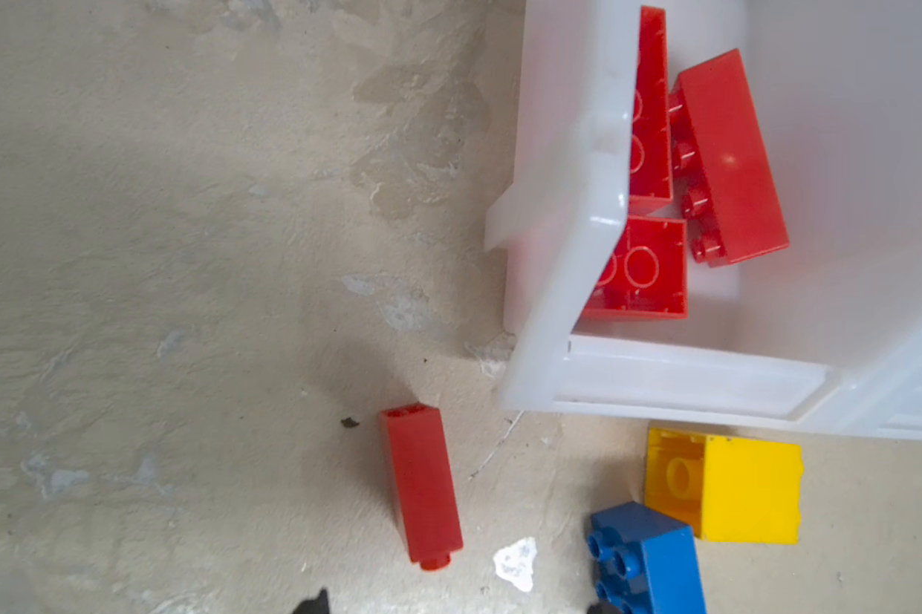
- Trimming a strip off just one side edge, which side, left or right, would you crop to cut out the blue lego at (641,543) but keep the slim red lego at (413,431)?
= right
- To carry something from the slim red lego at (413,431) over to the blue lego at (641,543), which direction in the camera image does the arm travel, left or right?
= right
